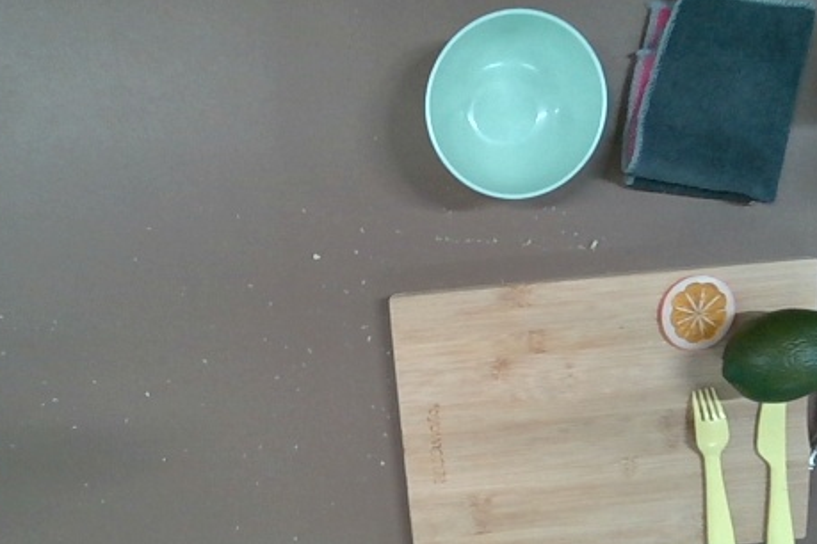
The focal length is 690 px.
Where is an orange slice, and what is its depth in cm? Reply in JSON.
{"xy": [695, 315], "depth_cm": 52.4}
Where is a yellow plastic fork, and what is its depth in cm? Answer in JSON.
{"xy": [711, 427], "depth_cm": 53.7}
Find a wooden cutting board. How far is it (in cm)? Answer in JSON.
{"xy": [545, 392], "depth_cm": 54.0}
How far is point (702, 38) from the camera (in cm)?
47.8
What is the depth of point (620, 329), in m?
0.530
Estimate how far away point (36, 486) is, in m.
0.569
